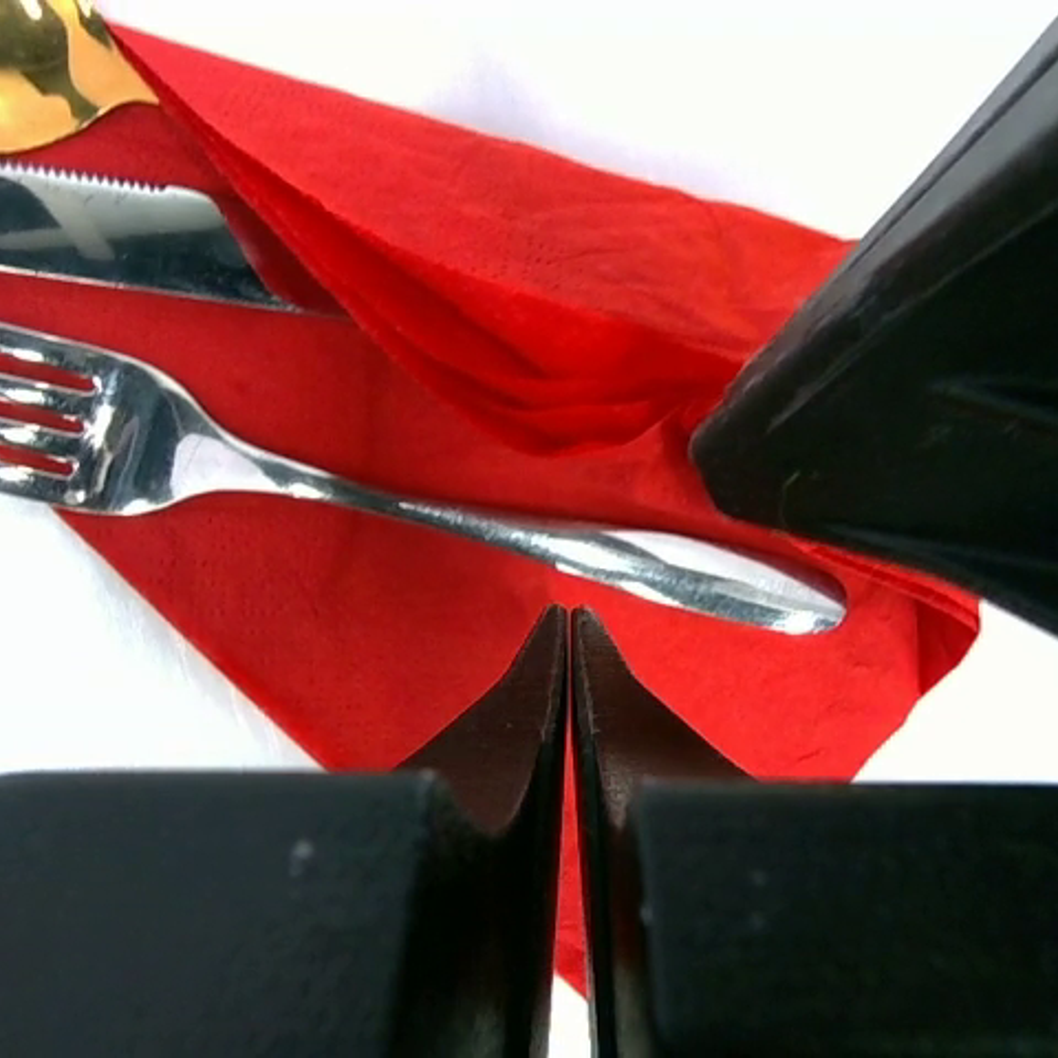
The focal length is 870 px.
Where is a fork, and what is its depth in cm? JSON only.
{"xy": [137, 446], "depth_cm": 14.3}
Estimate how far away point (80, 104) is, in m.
0.136
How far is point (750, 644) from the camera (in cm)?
17.9
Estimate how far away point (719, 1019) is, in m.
0.029
